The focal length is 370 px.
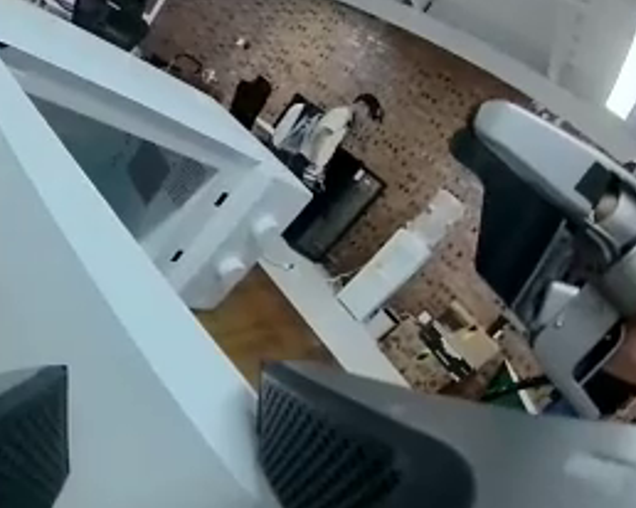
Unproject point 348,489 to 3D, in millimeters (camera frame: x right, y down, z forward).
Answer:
(9, 47, 74)

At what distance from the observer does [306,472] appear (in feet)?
0.28

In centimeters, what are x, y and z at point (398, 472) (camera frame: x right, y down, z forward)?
(1.5, 3.7, 6.4)

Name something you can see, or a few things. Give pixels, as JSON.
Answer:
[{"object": "door", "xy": [57, 235]}]

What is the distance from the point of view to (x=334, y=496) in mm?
77

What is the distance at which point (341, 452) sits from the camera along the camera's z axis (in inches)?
2.95

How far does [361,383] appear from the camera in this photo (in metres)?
0.09

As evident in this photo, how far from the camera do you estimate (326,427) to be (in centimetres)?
7.8

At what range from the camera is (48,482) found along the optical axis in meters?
0.07

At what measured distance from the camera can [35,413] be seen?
61 millimetres

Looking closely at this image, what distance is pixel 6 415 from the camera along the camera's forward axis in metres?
0.05
